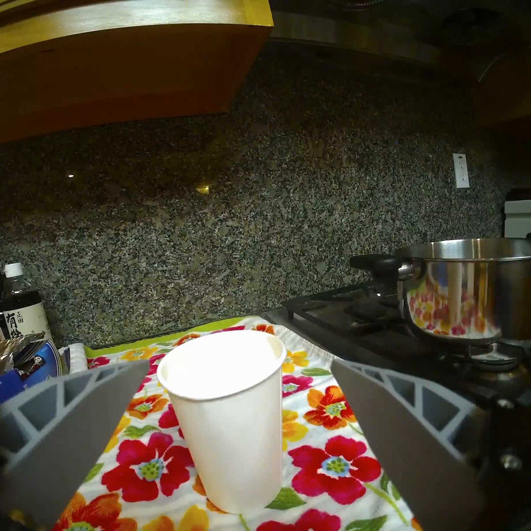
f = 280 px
Please tell me whether the steel pot or the flowered towel is farther from the camera. The steel pot.
I need the length of the white paper cup at (220,379). [inches] 4.8 inches.
Can you estimate how wide the white paper cup at (220,379) actually is? [inches] 2.5 inches.
